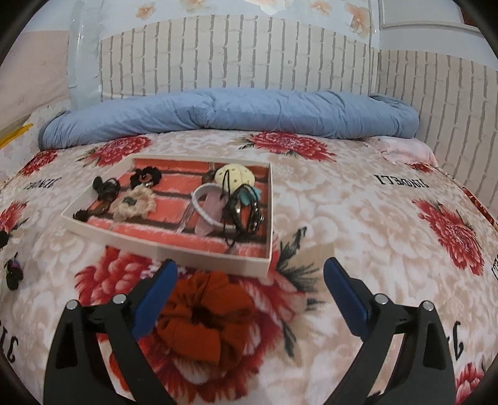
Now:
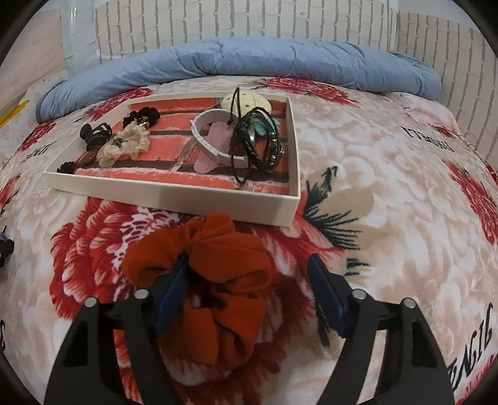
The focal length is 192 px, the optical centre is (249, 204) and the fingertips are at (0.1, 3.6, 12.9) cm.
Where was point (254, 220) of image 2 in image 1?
[240, 274]
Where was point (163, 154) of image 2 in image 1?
[168, 216]
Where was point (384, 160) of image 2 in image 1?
[350, 216]
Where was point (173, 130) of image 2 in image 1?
[174, 193]
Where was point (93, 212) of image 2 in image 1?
[113, 259]
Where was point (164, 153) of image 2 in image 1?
[169, 215]
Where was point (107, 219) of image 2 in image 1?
[127, 267]
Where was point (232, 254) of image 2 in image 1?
[225, 297]
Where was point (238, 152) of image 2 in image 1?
[228, 222]
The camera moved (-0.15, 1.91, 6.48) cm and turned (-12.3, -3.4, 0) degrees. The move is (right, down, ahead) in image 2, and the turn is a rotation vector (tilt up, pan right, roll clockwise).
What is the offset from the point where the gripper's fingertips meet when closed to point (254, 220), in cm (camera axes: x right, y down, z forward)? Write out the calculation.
Same point in image 1: (240, 274)
Lens distortion: too large to triangulate
Depth by eye ≈ 14.5 cm
Right of the camera = (x - centre x) * depth / focal length = (254 - 249) * 14.5 / 192 = 0.4 cm
Down from the camera = (y - centre y) * depth / focal length = (220 - 204) * 14.5 / 192 = 1.2 cm
From the fingertips = (right, down, depth) - fingertips = (0.4, 1.2, 14.5) - (0.1, 3.6, 12.9) = (0.3, -2.4, 1.6) cm
Is that point where the fingertips would close? no
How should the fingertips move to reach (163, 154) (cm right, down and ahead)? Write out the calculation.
Same point in image 1: (168, 216)
Lens distortion: too large to triangulate
Depth by eye ≈ 20.8 cm
Right of the camera ≈ -10.3 cm
Down from the camera ≈ -5.9 cm
From the fingertips = (right, down, depth) - fingertips = (-10.3, -5.9, 20.8) - (0.1, 3.6, 12.9) = (-10.4, -9.5, 7.9) cm
Is that point where the fingertips would close? no
